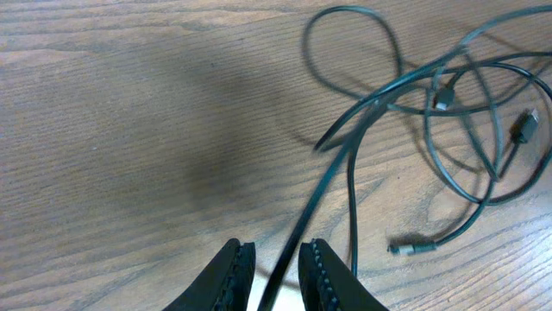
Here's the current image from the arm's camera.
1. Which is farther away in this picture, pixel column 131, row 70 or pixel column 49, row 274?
pixel column 131, row 70
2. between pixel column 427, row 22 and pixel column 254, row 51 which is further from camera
pixel column 427, row 22
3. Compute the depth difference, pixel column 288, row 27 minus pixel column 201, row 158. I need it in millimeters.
45
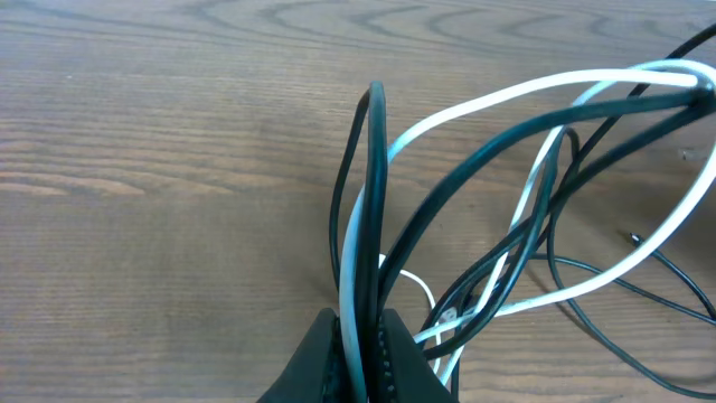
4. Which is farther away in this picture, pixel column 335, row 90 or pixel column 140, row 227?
pixel column 335, row 90
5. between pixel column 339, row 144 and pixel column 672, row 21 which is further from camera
pixel column 672, row 21
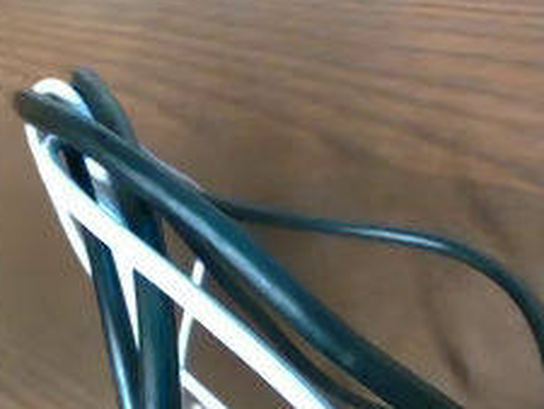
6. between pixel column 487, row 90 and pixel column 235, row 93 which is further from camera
pixel column 235, row 93
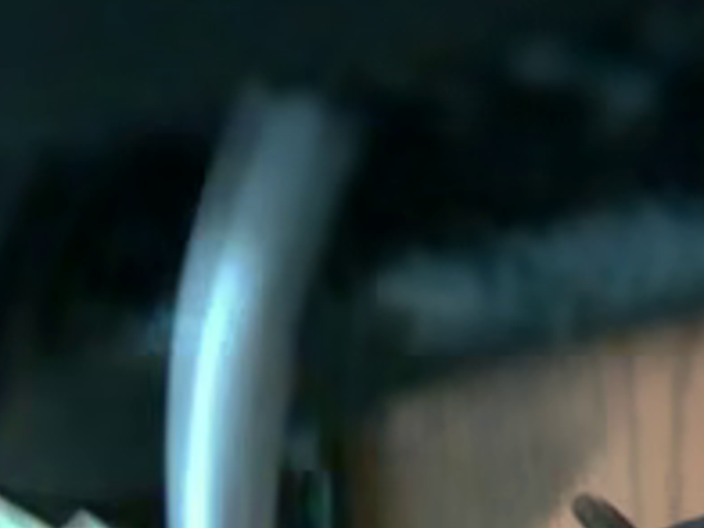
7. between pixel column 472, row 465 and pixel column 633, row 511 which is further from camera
pixel column 472, row 465
